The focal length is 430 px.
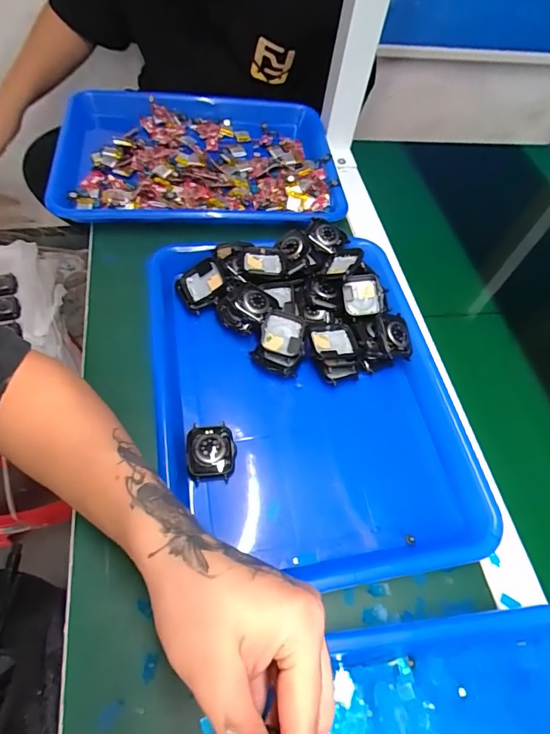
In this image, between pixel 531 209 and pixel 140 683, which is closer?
pixel 140 683

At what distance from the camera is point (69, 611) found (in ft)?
0.933

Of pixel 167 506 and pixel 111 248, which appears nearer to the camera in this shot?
pixel 167 506

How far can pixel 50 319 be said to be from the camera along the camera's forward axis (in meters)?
0.659

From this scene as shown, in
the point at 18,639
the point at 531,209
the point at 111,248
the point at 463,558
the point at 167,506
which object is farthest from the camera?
the point at 531,209

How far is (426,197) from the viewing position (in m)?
0.753

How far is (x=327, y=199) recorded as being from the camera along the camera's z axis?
1.675ft

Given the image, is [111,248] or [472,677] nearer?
[472,677]

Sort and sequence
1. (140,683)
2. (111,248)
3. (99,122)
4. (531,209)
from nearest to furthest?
(140,683) → (111,248) → (99,122) → (531,209)

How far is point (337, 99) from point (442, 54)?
612 millimetres

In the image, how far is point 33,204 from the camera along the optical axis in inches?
48.94

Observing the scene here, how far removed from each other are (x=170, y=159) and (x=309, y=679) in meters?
0.527

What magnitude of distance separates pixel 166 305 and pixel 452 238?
0.630 meters

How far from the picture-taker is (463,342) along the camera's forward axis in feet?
2.763

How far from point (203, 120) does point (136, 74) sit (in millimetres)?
513

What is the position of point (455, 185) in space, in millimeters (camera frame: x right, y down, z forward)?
(309, -311, 737)

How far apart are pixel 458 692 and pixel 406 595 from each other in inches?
2.40

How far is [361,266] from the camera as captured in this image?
1.403ft

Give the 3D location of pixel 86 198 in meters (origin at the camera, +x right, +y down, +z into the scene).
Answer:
(-0.208, -0.185, 0.475)

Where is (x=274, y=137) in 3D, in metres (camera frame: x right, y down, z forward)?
(0.000, -0.311, 0.585)

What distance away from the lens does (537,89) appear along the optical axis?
3.580 ft

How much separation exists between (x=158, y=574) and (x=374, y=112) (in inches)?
45.33

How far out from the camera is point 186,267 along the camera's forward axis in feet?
1.421
